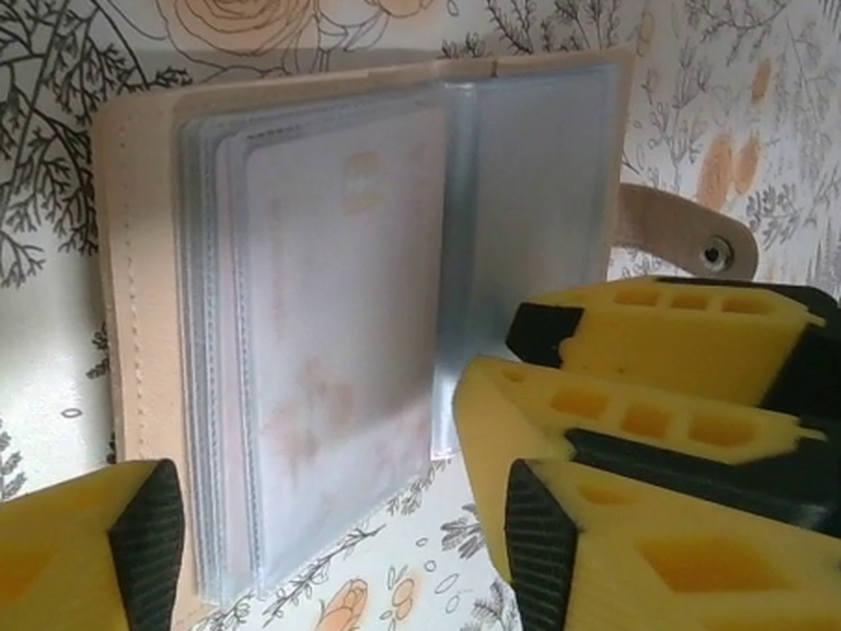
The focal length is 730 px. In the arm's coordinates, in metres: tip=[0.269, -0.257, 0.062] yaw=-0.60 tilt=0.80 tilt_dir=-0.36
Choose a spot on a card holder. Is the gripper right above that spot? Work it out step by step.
Card holder: pixel (130, 338)
Spot straight below the gripper: (181, 394)
Error right in the picture ≈ -0.008 m
Error up in the picture ≈ 0.013 m
Picture right, in the arm's axes = (cos(yaw), sin(yaw)) = (cos(-0.60), sin(-0.60)) = (0.825, -0.565)
Picture up, in the arm's axes = (-sin(yaw), cos(yaw)) = (0.565, 0.825)
Move = error right × picture right + error up × picture up = -0.008 × (0.825, -0.565) + 0.013 × (0.565, 0.825) = (0.001, 0.015) m
New position = tip + move = (0.269, -0.257) + (0.001, 0.015) = (0.270, -0.242) m
Distance to move = √(0.001² + 0.015²) = 0.015 m
Lined up (within 0.02 m)? 0.015 < 0.02, so yes
